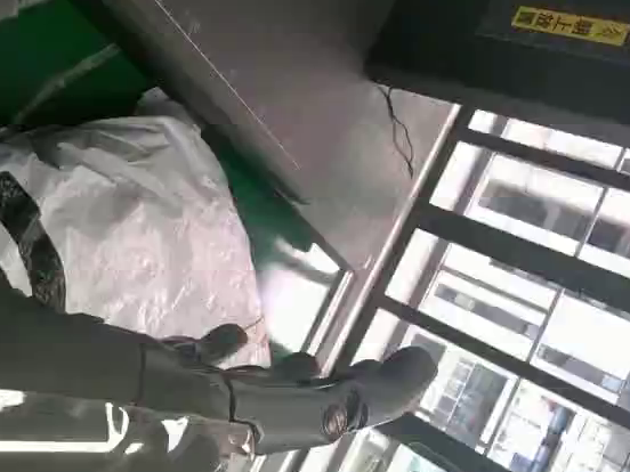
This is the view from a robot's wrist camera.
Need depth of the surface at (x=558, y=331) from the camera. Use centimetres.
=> 265.5 centimetres
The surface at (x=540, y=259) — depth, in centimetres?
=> 281.1 centimetres
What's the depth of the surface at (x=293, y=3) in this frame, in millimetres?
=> 376 millimetres
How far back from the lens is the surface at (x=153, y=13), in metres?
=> 0.292 metres
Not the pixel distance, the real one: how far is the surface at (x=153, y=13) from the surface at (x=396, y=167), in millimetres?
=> 523 millimetres
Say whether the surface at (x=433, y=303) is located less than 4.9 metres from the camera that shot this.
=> yes
